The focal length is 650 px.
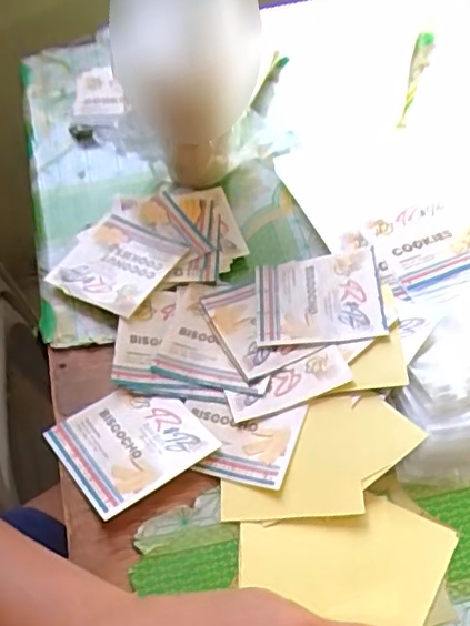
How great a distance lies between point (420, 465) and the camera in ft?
1.10

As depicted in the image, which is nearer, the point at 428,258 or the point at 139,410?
the point at 139,410

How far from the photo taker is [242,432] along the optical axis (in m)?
0.35

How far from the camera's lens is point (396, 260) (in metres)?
0.42

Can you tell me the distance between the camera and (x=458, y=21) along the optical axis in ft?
1.93

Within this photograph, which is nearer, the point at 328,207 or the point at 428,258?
the point at 428,258

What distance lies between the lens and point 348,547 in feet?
1.02

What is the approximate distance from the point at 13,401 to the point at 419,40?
800 millimetres

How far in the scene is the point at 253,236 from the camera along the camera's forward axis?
46.3 cm

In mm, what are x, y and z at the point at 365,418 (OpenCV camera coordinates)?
(70, 58, 351)

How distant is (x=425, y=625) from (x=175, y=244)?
0.28 metres

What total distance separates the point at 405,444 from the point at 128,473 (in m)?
0.15

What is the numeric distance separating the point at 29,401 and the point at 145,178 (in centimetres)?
68.2

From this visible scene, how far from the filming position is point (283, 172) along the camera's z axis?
1.672ft

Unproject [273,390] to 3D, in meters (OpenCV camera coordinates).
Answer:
(0.022, 0.044, 0.369)

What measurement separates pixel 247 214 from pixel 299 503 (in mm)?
227

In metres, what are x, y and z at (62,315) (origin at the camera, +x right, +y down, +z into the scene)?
(-0.109, 0.003, 0.414)

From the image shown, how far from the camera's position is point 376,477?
1.084 feet

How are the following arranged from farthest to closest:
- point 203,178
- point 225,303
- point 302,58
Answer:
1. point 302,58
2. point 203,178
3. point 225,303

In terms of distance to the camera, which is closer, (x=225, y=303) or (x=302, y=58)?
(x=225, y=303)

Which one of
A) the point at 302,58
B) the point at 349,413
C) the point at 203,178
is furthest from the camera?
the point at 302,58

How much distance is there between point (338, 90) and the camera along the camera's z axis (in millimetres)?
557

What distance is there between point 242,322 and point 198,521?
0.13 meters
